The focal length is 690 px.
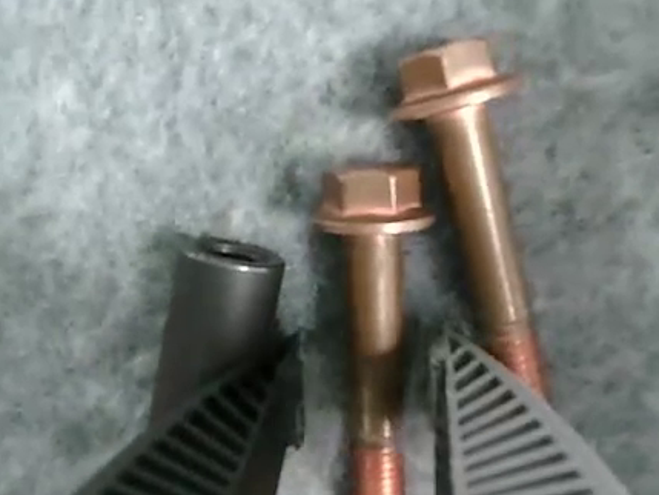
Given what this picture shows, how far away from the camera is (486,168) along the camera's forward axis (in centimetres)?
11.0

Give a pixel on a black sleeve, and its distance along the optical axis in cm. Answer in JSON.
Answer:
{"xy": [215, 311], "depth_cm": 11.3}

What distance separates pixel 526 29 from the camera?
0.117 metres

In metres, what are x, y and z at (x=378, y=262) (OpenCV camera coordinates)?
(0.008, 0.002, 0.113)

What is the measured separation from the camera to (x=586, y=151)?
0.118m

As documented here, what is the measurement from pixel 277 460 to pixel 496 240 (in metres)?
0.051

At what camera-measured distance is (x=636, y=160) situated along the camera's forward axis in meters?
0.118

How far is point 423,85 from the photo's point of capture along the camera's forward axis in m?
0.110

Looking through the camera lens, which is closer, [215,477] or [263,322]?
[215,477]

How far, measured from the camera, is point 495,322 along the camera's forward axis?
0.115m

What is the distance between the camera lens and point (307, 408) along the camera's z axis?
0.412 feet

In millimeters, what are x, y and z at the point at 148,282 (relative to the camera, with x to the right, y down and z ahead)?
(-33, 6, 125)

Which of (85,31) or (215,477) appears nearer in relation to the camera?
(215,477)

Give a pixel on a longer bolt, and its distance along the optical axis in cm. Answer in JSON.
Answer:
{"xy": [473, 219], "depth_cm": 11.2}

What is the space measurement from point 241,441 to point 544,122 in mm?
72

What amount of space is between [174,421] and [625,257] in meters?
0.080

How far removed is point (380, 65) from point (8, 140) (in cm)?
6.7

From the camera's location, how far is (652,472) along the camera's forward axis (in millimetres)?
123

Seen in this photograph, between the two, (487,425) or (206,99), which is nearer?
(487,425)

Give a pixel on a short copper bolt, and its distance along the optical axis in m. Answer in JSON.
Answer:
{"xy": [372, 334], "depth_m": 0.116}
